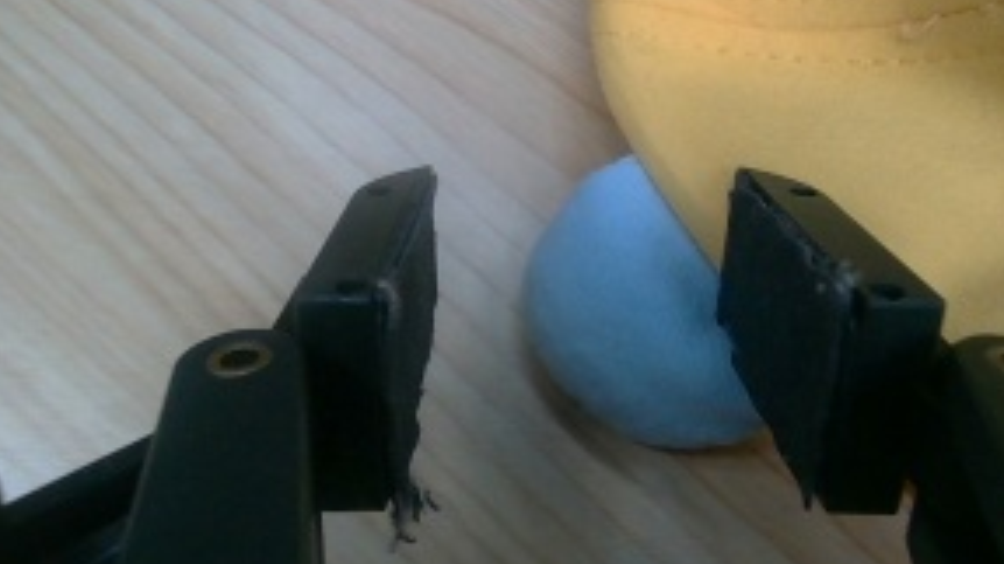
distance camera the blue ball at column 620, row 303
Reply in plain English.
The blue ball at column 620, row 303 appears at a camera distance of 0.117m.
